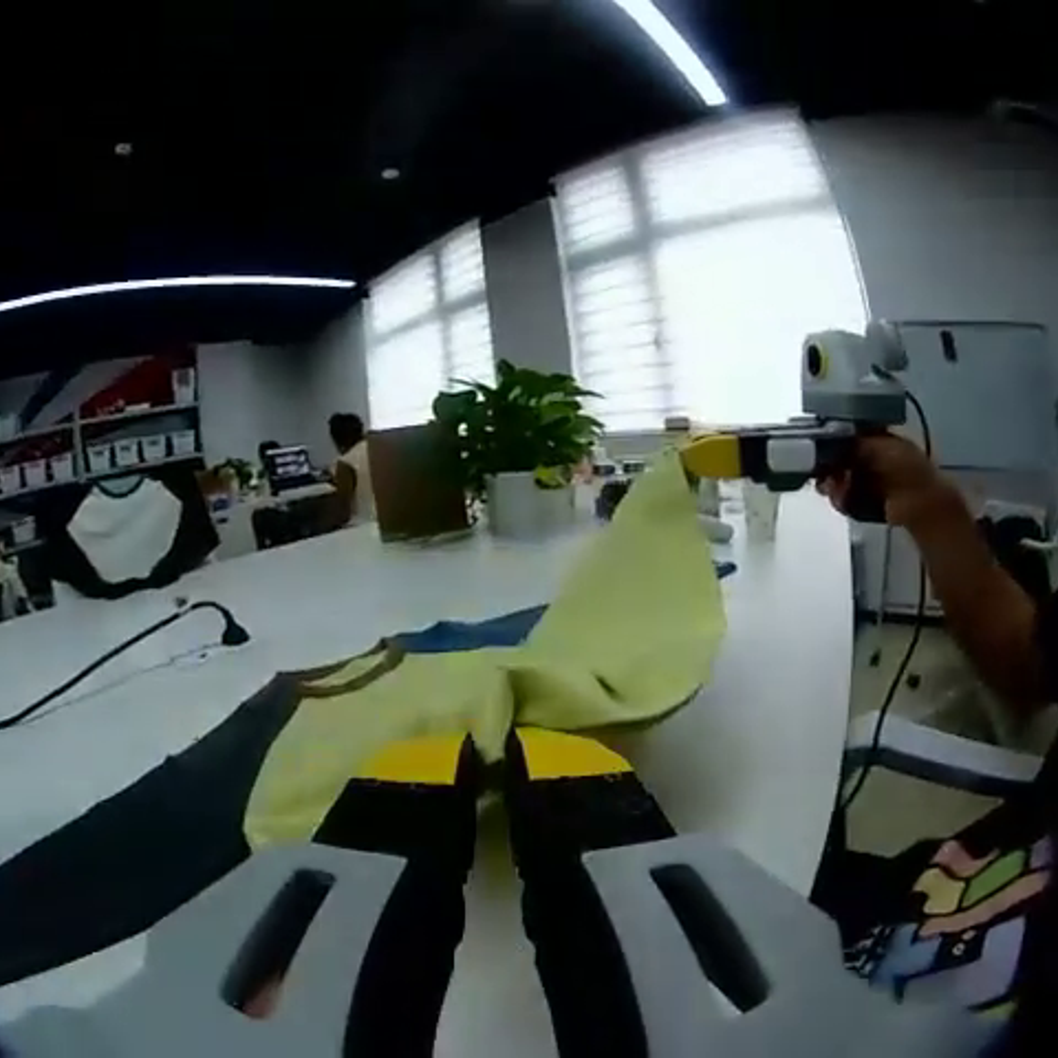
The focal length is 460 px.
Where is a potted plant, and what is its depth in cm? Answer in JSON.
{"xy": [516, 435], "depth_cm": 94.8}
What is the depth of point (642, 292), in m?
2.286
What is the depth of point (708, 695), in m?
0.311
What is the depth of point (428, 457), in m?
1.030
